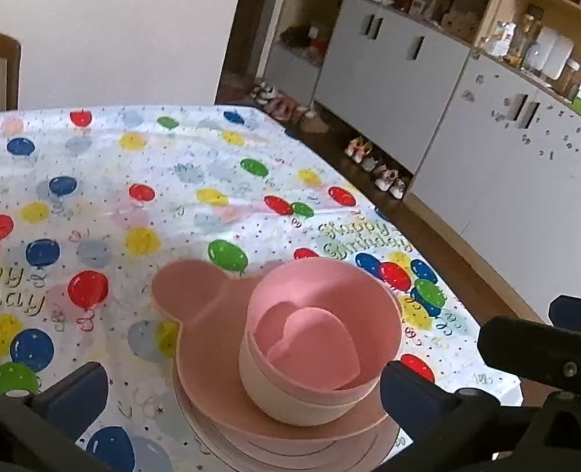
Compute the depth of the spot at pixel [547, 122] in camera coordinates.
1.69 meters
How far from the spot at pixel [396, 82] is the spot at pixel [386, 106]?
0.16 meters
Check if the spot at pixel [386, 106] is closer to camera than the spot at pixel [44, 326].
no
Work out how far the spot at pixel [427, 452] is from the camera's viewpoint.
0.07 meters
Camera distance of the spot at pixel [396, 82]?
2.35 meters
I need to know which of the spot at pixel [526, 137] and the spot at pixel [2, 31] is farther from the camera.
the spot at pixel [526, 137]
